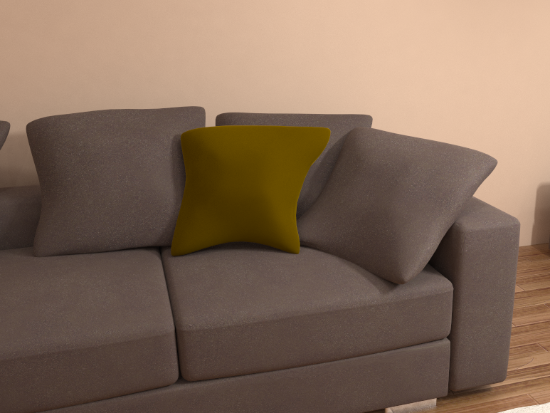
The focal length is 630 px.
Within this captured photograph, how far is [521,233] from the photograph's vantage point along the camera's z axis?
4.05m

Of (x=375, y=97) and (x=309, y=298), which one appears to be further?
(x=375, y=97)

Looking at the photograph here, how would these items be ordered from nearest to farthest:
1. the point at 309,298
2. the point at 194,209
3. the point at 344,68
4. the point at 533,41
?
the point at 309,298
the point at 194,209
the point at 344,68
the point at 533,41

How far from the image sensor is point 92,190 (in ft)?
8.66

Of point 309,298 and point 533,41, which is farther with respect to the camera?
point 533,41

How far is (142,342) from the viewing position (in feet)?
6.76

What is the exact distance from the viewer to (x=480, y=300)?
2343mm

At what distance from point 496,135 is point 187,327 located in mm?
2515

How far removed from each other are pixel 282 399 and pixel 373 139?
1.12 m

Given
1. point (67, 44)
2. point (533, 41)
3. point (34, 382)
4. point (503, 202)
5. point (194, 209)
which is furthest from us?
point (503, 202)

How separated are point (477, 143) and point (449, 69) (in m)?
0.50

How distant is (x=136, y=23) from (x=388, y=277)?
1.82 meters

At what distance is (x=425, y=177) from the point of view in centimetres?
235

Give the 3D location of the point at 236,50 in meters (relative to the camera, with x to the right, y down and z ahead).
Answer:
(-0.20, -0.81, 3.31)

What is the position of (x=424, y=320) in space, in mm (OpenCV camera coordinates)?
(552, 422, 2297)

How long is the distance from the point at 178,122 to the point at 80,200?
0.55 metres

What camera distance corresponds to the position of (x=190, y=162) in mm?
2675

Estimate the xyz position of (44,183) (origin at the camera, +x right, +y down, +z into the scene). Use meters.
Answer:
(-0.98, -0.10, 2.74)

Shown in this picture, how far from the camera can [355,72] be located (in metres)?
3.49

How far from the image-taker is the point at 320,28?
3.38 m

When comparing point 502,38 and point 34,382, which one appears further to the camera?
point 502,38

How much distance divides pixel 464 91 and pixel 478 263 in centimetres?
168

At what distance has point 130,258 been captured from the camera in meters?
2.62
